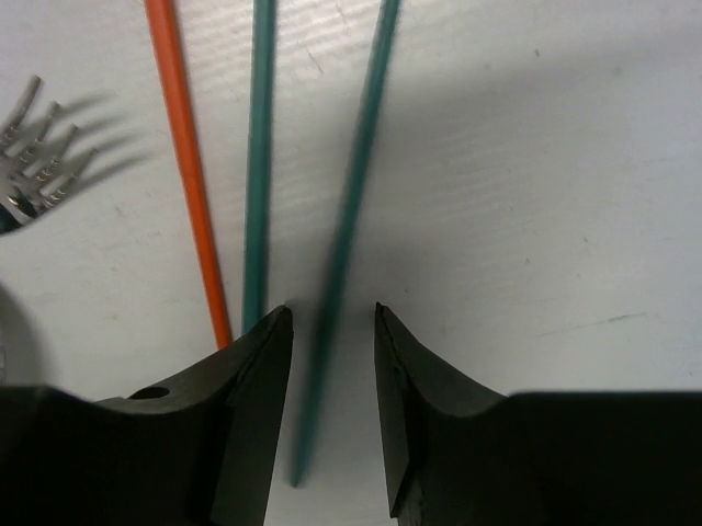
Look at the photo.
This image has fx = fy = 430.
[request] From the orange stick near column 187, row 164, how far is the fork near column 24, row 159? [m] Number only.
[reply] 0.050
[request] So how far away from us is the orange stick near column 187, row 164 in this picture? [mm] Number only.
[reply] 129
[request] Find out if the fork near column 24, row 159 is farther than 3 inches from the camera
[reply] Yes
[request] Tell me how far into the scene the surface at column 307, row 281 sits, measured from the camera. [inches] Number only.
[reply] 5.7
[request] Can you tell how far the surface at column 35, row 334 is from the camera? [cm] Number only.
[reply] 15.4
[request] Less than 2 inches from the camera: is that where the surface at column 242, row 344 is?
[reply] No
